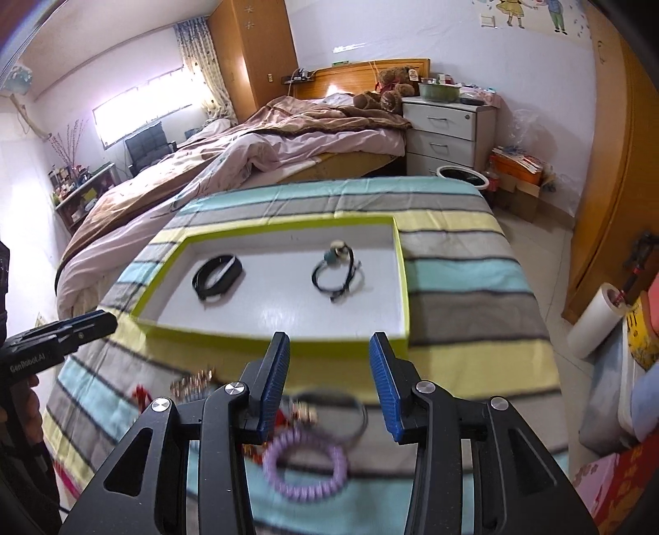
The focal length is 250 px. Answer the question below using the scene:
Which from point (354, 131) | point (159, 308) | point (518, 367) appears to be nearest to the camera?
point (518, 367)

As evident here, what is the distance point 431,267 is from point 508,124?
1.39 meters

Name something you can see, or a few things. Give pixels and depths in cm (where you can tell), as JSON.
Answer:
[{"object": "bin", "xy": [461, 175]}, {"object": "black wristband", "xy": [216, 277]}, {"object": "paper roll", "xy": [593, 317]}, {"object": "purple coil hair tie", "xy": [304, 467]}, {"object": "green-rimmed white tray", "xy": [268, 333]}, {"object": "bead", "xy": [338, 273], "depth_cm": 25.5}]

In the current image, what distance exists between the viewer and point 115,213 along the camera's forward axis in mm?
743

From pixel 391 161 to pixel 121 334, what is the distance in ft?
4.28

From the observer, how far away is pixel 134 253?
1.957 feet

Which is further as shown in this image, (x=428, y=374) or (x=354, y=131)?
(x=354, y=131)

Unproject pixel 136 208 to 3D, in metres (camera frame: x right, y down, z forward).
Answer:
(-0.683, -0.245, 0.696)

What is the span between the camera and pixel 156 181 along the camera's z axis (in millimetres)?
1042

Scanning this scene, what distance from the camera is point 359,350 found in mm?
173

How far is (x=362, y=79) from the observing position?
1.45 meters

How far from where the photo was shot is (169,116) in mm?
1988

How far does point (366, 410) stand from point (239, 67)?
2.73 metres

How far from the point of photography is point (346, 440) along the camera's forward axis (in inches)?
5.60

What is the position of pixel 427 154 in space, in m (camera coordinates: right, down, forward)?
(0.507, -0.615, 1.107)

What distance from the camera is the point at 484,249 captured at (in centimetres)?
24.6

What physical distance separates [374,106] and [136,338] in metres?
1.45

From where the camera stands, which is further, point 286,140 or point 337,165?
point 337,165
